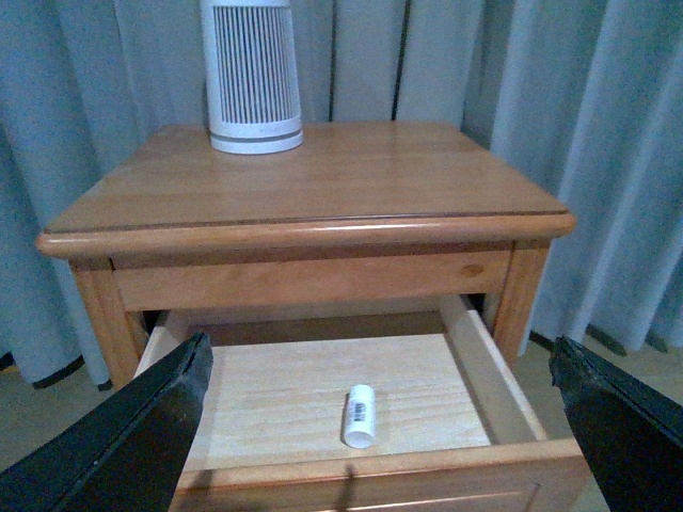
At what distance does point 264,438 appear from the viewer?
0.41m

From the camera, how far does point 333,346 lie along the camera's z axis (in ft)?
1.73

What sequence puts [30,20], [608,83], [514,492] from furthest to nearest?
[608,83], [30,20], [514,492]

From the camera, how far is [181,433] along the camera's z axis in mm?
87

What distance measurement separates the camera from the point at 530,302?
45.2cm

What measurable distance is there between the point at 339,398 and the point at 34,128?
563 mm

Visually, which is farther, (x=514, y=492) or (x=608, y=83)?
(x=608, y=83)

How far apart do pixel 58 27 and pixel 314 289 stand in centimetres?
54.6

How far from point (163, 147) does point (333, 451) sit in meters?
0.45

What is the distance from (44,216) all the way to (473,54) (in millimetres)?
728

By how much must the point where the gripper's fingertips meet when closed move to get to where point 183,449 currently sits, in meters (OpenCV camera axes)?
(-0.042, 0.018, -0.013)

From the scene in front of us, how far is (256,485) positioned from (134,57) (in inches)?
24.40

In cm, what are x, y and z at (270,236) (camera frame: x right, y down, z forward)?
(-6.0, -2.2, 36.6)

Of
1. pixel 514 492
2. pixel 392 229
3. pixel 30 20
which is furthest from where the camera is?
pixel 30 20

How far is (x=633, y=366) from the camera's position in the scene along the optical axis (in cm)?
92.0

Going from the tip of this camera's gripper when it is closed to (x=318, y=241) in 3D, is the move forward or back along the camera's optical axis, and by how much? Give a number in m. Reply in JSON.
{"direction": "forward", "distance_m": 0.272}

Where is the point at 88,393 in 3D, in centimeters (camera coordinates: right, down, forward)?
(-50.3, 26.0, 83.9)

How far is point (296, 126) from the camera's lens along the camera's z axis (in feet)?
1.91

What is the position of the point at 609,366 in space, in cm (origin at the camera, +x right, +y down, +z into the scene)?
(5.6, 2.2, 8.8)

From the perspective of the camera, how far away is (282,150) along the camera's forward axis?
57.3 centimetres

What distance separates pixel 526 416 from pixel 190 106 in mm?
640

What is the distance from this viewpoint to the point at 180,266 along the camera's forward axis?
0.38 metres

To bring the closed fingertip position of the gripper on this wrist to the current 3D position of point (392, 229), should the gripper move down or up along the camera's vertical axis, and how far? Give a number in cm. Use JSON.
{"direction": "up", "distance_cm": 5.0}

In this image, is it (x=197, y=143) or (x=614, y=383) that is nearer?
(x=614, y=383)

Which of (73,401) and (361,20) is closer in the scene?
(361,20)

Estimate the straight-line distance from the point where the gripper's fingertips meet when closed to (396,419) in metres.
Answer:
0.36

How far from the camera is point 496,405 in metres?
0.41
